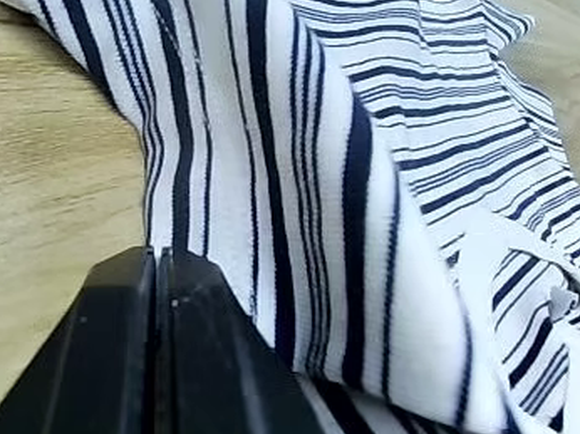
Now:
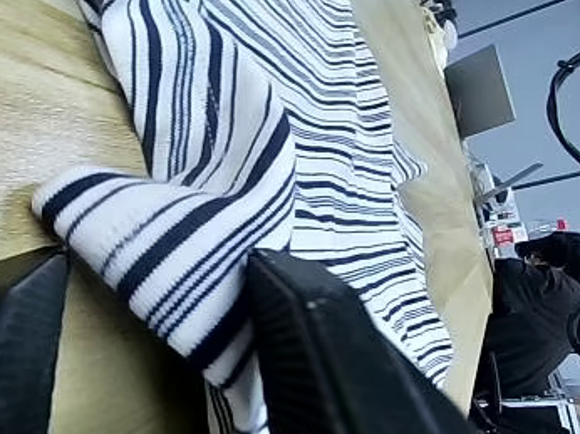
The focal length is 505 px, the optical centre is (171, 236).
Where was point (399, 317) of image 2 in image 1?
[536, 210]
